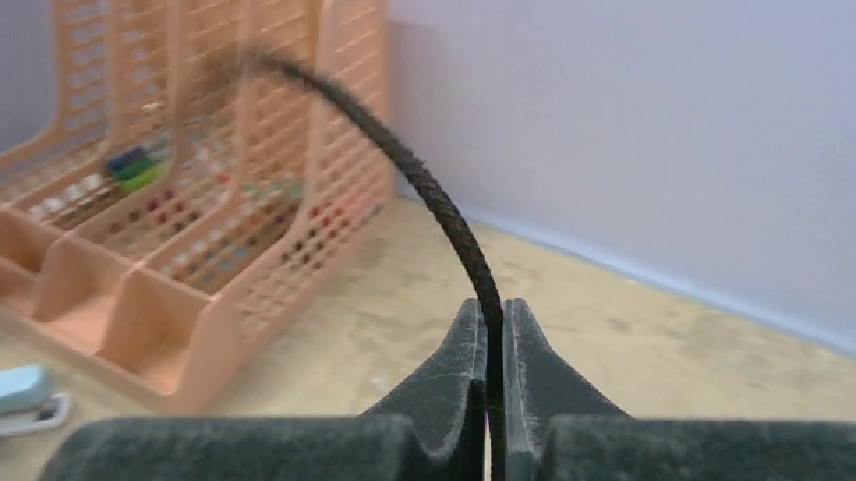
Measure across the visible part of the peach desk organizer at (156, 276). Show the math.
True size ≈ 35.9 cm
Edge pixels: (56, 76), (362, 241)
Apparent size = √((362 − 56)² + (241 − 76)²) = 348 px
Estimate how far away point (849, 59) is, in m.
0.48
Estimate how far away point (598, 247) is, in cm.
68.2
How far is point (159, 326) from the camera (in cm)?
52.7
